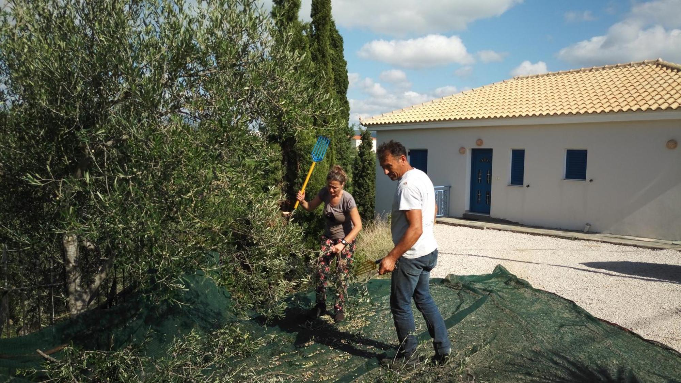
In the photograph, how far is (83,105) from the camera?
2.92 m

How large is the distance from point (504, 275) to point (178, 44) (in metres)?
5.25

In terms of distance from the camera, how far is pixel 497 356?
415 centimetres

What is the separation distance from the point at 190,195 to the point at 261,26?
1.42m

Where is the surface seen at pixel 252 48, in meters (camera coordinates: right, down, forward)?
(-0.62, -1.01, 3.36)

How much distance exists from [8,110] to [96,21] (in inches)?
39.3

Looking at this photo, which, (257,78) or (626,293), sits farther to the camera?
(626,293)

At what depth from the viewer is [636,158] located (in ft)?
35.8

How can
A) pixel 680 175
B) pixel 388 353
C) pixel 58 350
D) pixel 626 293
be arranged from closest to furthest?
pixel 58 350 → pixel 388 353 → pixel 626 293 → pixel 680 175

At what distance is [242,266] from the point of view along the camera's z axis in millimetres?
3857

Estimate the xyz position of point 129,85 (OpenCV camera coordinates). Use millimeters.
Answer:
(-1231, -621, 2771)

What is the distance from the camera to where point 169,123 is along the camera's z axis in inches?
110

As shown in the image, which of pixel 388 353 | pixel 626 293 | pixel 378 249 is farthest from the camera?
pixel 378 249

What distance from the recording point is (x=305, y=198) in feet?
25.5

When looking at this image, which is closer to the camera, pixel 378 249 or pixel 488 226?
pixel 378 249

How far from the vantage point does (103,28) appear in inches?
114

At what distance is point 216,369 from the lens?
137 inches

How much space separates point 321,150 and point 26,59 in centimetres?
362

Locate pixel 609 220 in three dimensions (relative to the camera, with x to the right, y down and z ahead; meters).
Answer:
(6.48, 0.71, 11.42)

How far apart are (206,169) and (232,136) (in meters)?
0.26

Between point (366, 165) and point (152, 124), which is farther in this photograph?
point (366, 165)

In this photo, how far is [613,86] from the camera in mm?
12930

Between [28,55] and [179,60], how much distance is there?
3.07ft
